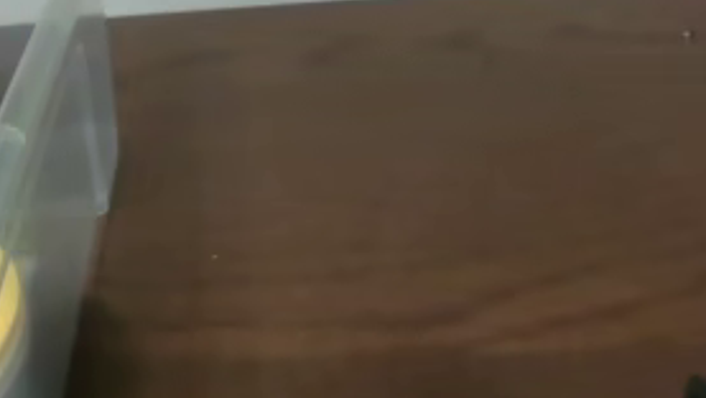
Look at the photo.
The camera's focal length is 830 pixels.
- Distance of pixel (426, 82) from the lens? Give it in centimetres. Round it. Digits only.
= 50
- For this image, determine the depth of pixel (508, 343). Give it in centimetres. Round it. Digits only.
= 33
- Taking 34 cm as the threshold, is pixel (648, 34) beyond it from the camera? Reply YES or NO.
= YES
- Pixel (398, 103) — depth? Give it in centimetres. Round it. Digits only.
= 48
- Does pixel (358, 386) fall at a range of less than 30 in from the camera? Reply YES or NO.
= YES
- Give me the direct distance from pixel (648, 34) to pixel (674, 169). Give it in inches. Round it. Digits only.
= 6
